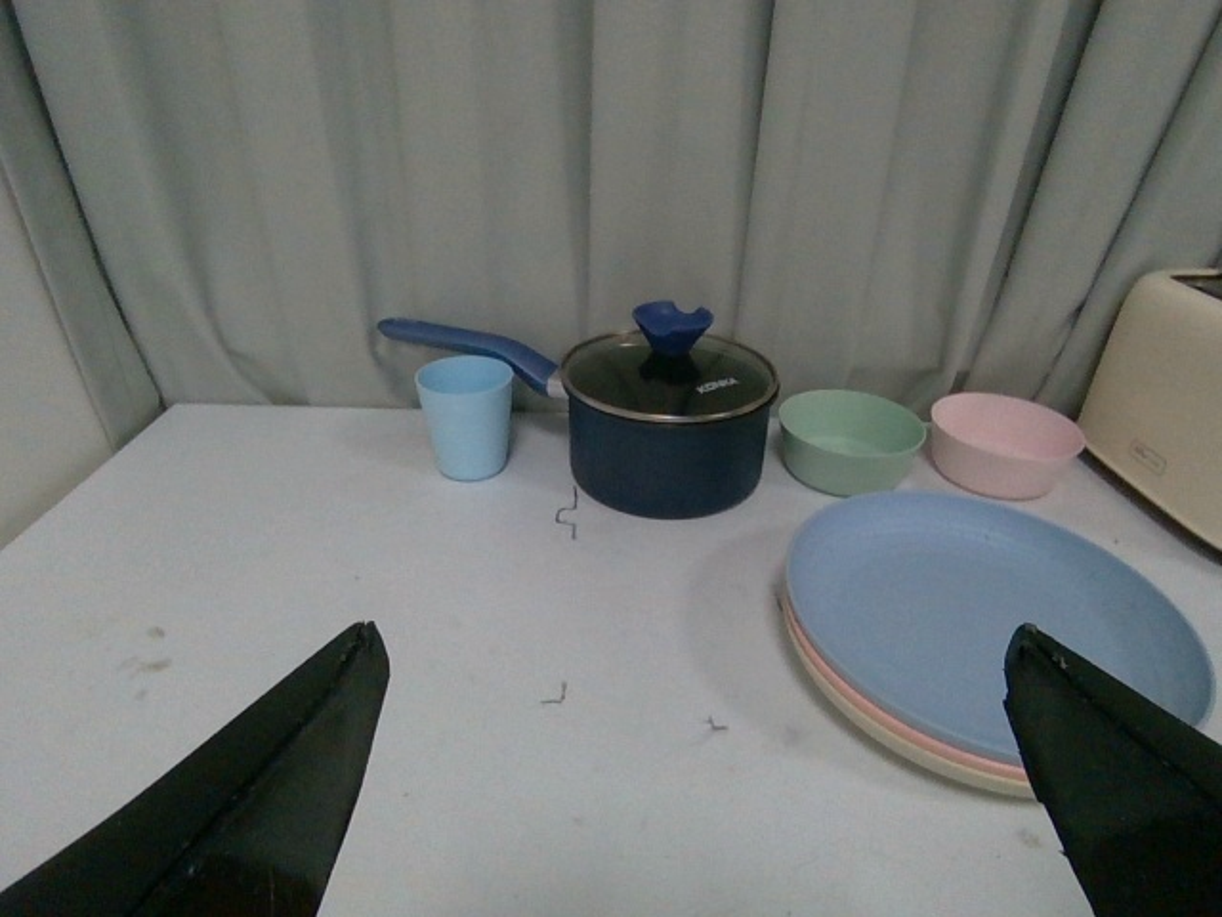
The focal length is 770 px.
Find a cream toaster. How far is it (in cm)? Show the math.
Location: (1152, 409)
Edge pixels: (1150, 274), (1150, 501)
Span in pixels = 501 - 274 = 227 px
Real span: about 18.2 cm
Depth = focal length * real span / span in pixels = 770 * 18.2 / 227 = 61.7 cm
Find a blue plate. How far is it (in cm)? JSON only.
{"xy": [913, 587], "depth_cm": 49.2}
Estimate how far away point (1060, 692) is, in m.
0.09
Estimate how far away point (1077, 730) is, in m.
0.09
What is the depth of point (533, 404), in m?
0.72
